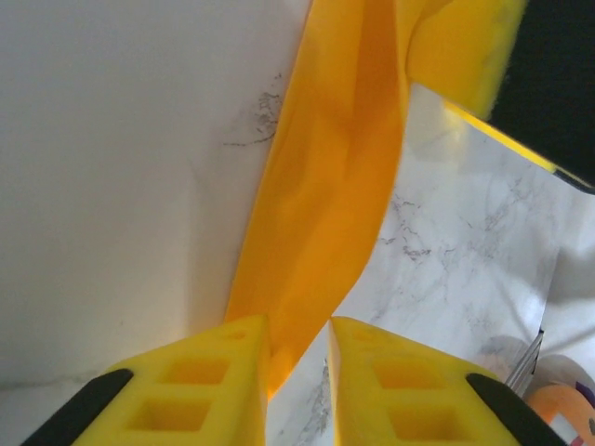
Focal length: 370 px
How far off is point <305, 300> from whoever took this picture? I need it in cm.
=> 10.5 cm
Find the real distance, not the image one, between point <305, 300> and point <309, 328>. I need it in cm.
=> 0.9 cm
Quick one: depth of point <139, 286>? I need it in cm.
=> 7.4 cm
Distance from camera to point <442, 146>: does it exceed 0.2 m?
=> no
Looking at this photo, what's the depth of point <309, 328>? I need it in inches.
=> 4.2 in
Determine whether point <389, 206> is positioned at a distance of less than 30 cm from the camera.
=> yes
